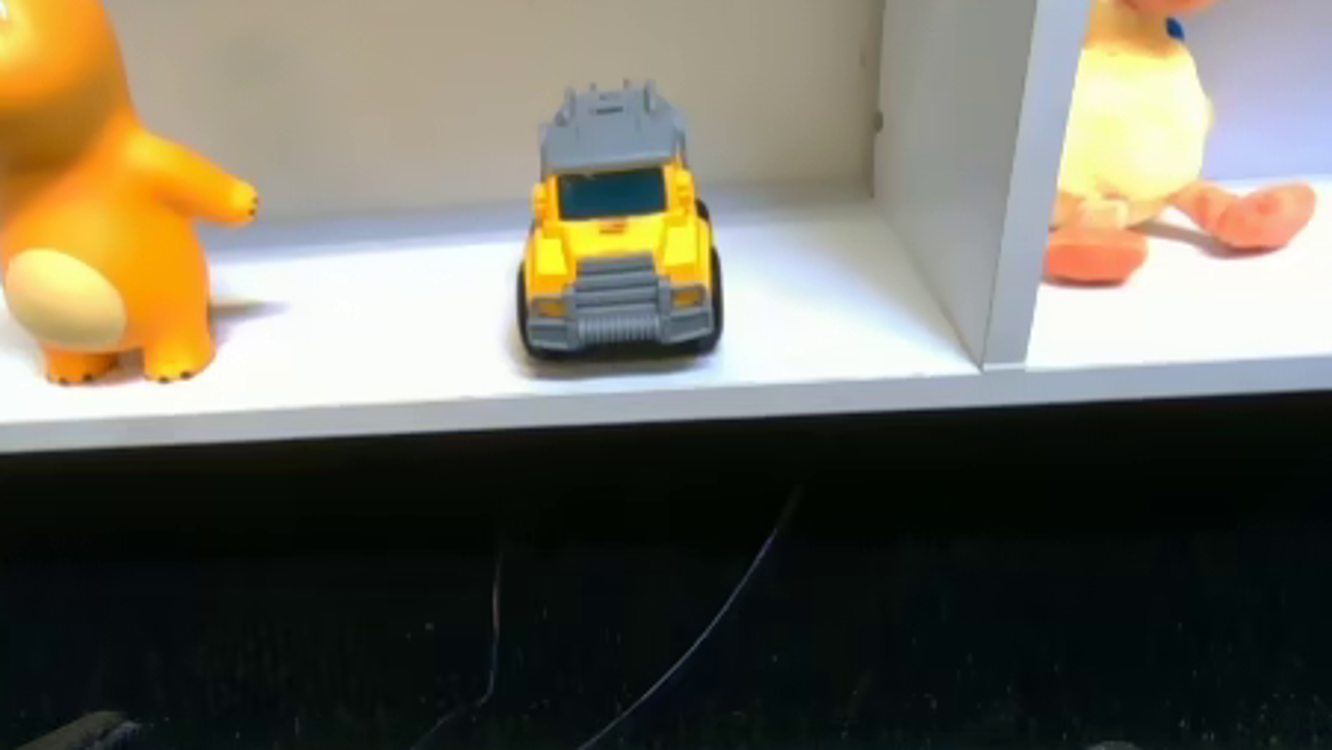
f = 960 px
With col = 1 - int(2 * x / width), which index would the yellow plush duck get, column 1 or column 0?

column 0

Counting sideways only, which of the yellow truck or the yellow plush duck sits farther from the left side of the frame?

the yellow plush duck

